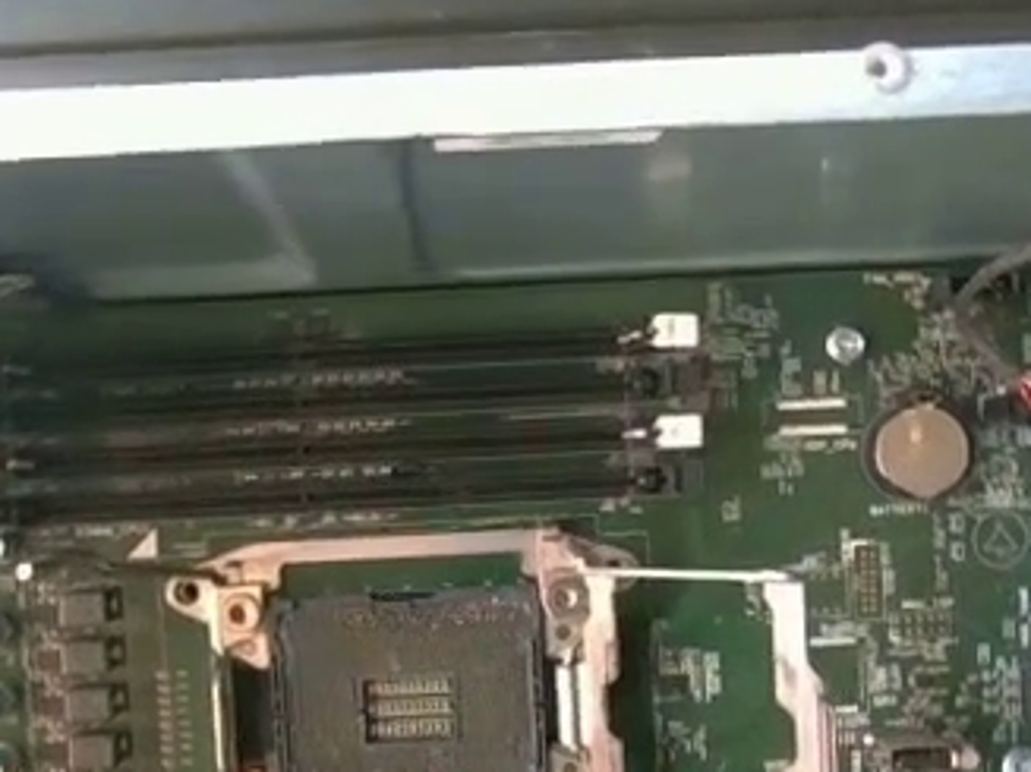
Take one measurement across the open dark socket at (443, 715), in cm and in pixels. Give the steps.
Physical size ≈ 6.0 cm
Opposite edges: (273, 726), (543, 709)
Size in the image = sqrt((543 - 273)^2 + (726 - 709)^2) = 271 px
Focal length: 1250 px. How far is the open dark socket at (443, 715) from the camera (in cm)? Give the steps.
Depth = focal length * physical size / size in the image = 1250 * 6.0 / 271 = 27.7 cm
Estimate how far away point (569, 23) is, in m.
0.125
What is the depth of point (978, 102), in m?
0.126
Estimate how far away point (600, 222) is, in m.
0.225
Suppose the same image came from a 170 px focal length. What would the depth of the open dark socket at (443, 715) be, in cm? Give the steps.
Depth = focal length * physical size / size in the image = 170 * 6.0 / 271 = 3.8 cm
